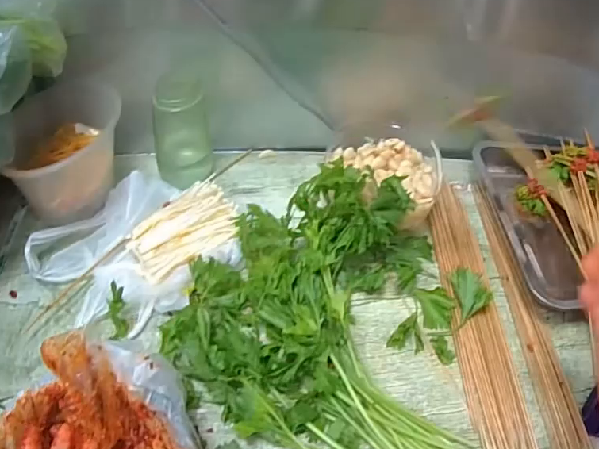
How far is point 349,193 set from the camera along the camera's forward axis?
0.526m

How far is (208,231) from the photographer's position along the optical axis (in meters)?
0.543

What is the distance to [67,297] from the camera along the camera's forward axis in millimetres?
522

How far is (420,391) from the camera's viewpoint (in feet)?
1.510

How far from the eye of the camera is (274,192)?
24.79 inches

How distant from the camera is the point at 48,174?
0.532 metres

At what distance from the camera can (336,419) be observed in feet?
1.400

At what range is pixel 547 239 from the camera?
677mm
